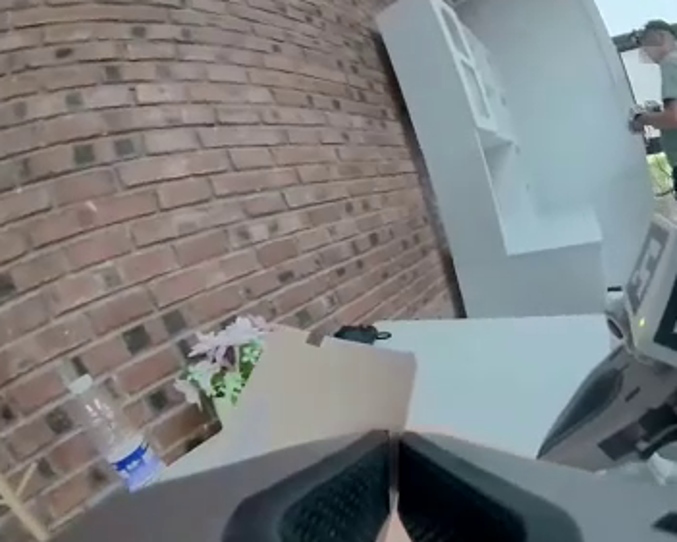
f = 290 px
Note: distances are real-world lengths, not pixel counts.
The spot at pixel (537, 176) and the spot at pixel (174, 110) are 2102 mm apart.
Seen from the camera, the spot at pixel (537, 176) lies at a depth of 1717 mm.
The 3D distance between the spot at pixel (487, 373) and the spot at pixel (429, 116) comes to 1042 mm.
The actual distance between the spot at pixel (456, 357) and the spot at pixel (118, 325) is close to 616 mm.
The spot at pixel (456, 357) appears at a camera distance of 499 mm.
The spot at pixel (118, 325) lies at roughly 465 mm from the camera.
